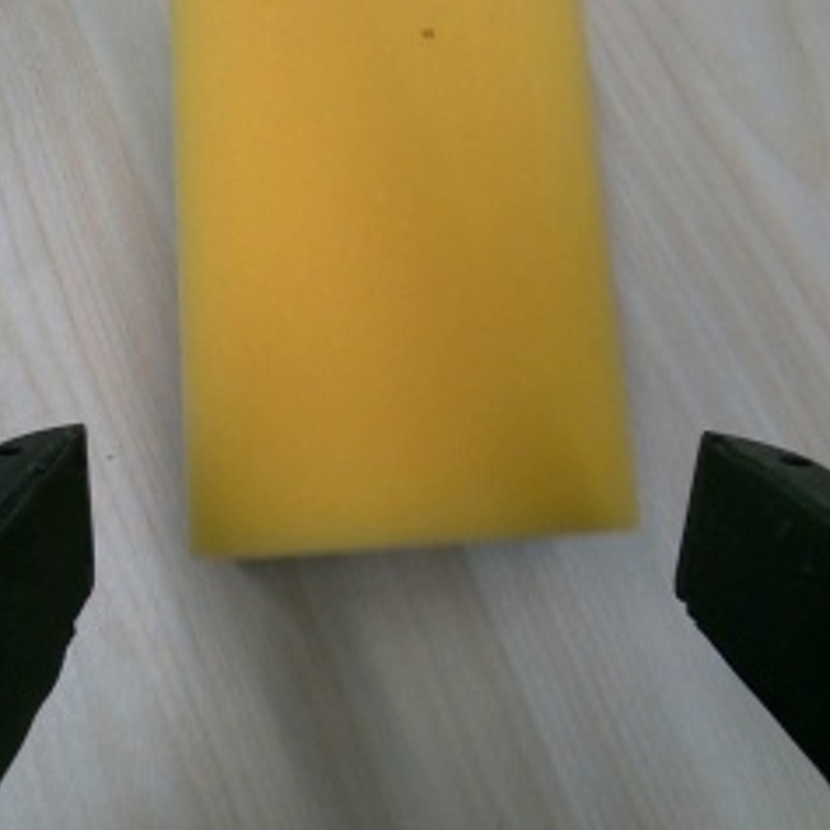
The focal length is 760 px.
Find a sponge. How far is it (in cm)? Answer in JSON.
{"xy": [407, 407], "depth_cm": 11.4}
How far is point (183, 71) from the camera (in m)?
0.123
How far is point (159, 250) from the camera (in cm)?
15.3
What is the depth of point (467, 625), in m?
0.146
